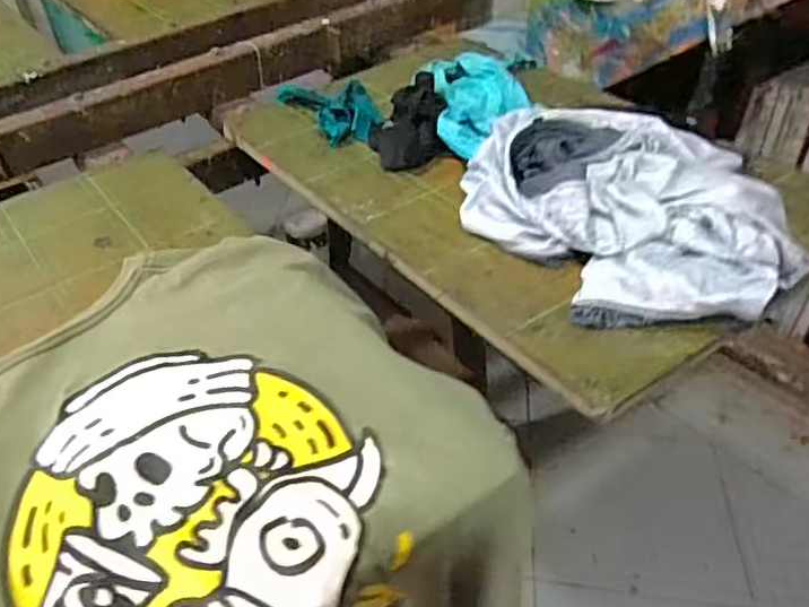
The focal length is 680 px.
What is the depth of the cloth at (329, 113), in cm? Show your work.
Edge pixels: (294, 83), (365, 143)
Real size ≈ 11.8 cm
Apparent size = √((365 - 294)² + (143 - 83)²) = 93 px
Depth = focal length × real size / apparent size = 680 × 11.8 / 93 = 86.3 cm
